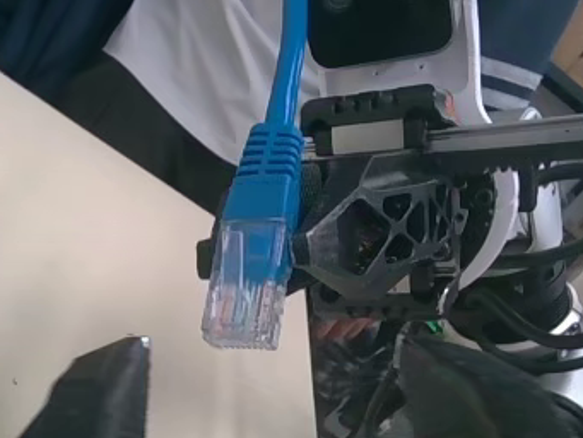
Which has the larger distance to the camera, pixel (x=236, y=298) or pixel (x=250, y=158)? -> Pixel (x=250, y=158)
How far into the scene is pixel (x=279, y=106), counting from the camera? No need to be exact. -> Roughly 14 centimetres
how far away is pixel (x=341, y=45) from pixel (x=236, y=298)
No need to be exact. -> Roughly 11 centimetres
